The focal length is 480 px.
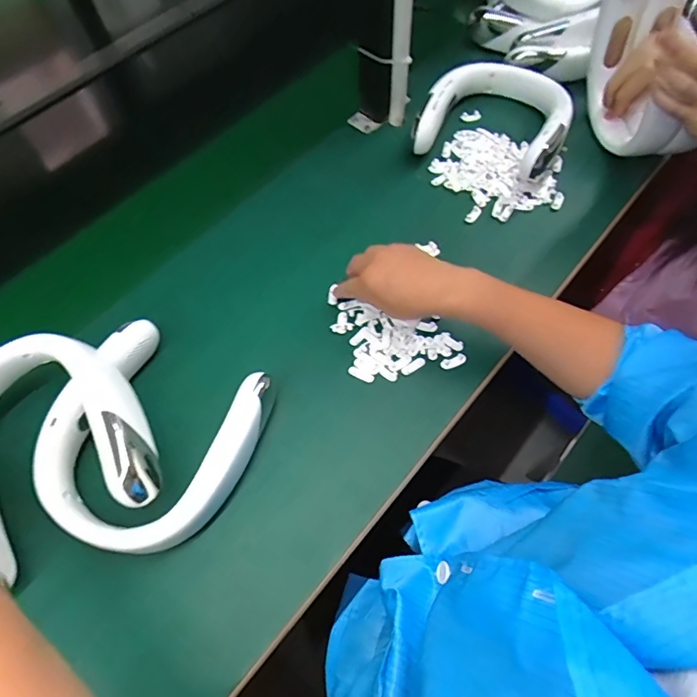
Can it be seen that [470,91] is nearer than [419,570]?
No

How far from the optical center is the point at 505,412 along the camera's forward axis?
48.83 inches

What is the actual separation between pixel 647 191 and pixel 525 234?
0.21 m

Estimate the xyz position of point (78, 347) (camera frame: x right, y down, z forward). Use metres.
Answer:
(-0.253, -0.001, 0.448)

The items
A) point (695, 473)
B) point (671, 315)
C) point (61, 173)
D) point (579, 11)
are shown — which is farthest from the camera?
point (61, 173)

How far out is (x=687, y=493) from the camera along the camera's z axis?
26.9 centimetres

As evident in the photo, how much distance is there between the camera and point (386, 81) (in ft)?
2.15

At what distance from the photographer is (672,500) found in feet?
0.90

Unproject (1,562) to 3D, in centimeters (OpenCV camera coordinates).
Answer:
(-30.8, 18.9, 42.4)

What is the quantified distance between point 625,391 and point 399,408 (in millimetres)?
218

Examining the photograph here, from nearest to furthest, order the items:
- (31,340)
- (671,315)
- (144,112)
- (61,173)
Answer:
1. (31,340)
2. (671,315)
3. (144,112)
4. (61,173)

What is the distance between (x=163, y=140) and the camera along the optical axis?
1.80 m

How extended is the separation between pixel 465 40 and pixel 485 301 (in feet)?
1.99

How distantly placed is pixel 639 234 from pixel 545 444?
0.64 metres

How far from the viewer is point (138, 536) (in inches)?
16.72

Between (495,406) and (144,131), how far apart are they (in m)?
1.58

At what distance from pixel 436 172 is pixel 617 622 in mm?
568

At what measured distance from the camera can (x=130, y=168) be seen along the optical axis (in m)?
1.98

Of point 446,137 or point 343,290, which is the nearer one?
point 343,290

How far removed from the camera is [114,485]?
1.283 ft

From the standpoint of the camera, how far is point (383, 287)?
18.79 inches

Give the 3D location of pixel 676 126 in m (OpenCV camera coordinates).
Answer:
(0.385, -0.260, 0.560)

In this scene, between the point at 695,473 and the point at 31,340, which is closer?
the point at 695,473
